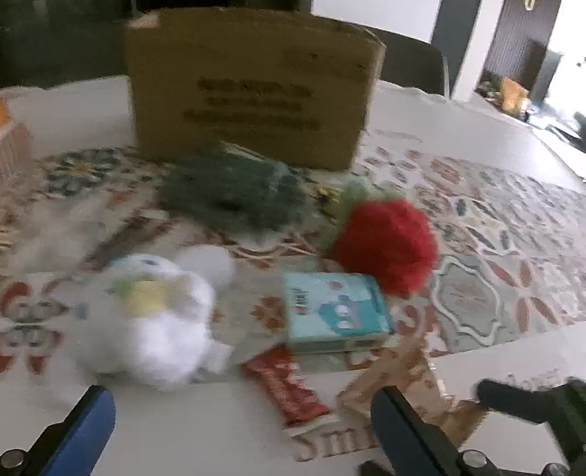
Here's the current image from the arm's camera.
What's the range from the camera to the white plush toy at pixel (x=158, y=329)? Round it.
6 in.

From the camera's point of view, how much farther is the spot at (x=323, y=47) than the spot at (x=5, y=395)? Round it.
5 in.

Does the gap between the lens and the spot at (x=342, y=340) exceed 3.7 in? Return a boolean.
True

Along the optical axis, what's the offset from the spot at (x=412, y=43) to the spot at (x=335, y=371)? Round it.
-20 in.

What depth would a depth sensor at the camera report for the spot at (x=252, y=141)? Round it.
13 in.

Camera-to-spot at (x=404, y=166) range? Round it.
17 in.

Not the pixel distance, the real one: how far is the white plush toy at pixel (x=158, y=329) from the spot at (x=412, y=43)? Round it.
34 in.

